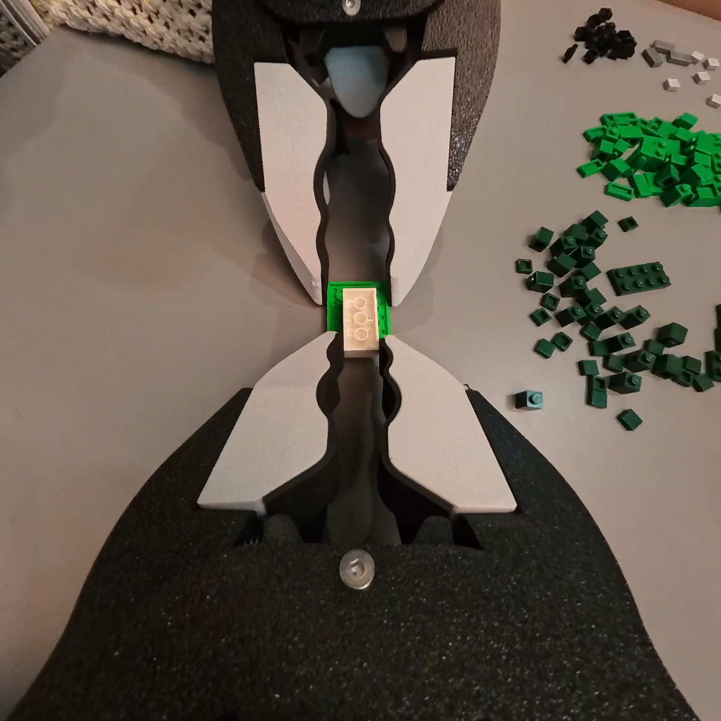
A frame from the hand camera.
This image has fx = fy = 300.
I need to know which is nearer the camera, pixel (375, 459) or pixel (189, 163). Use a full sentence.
Of pixel (375, 459) and pixel (189, 163), the shallower in depth is pixel (375, 459).
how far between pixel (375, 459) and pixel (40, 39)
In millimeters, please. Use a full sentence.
Pixel (40, 39) lies at a distance from pixel (375, 459) of about 349 millimeters.
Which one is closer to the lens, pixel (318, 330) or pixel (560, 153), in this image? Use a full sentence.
Between pixel (318, 330) and pixel (560, 153), the one closer to the camera is pixel (318, 330).
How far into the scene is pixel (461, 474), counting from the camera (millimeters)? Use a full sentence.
The estimated depth of pixel (461, 474) from the camera is 69 millimeters.
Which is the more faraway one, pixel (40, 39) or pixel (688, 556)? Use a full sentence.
Comparing pixel (40, 39) with pixel (688, 556), the object at greater depth is pixel (40, 39).
